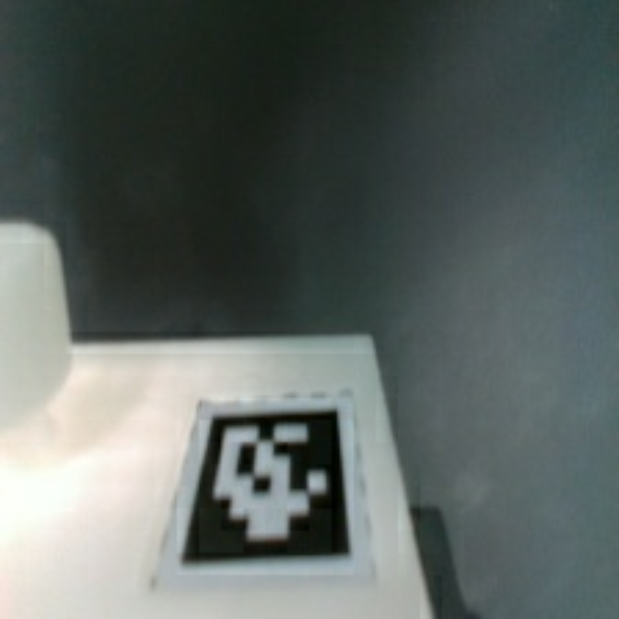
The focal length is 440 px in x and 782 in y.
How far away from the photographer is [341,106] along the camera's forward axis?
13.3 cm

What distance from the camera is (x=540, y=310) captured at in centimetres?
14.7

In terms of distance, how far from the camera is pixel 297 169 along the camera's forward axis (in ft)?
0.450

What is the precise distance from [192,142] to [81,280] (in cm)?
4.6

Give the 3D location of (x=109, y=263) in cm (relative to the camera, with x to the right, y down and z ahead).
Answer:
(-6.7, -0.8, 14.4)

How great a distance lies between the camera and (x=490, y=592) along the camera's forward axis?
17.2 cm

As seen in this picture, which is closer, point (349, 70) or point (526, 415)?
point (349, 70)

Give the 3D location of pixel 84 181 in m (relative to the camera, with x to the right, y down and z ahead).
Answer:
(-0.072, -0.022, 0.138)

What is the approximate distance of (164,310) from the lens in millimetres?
147

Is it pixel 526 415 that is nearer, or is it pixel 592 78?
pixel 592 78

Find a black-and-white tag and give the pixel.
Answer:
[269,484]

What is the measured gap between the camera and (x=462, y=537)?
0.545 ft

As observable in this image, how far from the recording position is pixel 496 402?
154 mm

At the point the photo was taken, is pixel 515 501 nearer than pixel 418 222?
No

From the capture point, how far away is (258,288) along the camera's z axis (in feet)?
0.477

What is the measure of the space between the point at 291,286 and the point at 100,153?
0.209ft

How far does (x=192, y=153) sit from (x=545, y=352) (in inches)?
4.86

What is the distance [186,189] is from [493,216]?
9.8cm
